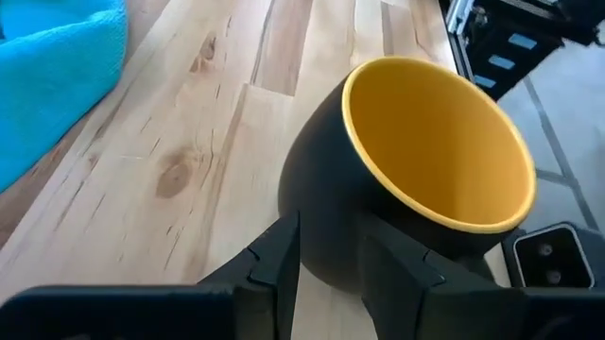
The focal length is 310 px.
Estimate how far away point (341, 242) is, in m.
0.123
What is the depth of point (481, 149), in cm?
14.5
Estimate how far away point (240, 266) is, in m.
0.065
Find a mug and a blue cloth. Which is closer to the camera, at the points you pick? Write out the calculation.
Mug: pixel (408, 154), depth ≈ 17.0 cm
Blue cloth: pixel (63, 41), depth ≈ 19.4 cm
Comparison: 17.0 < 19.4
Answer: mug
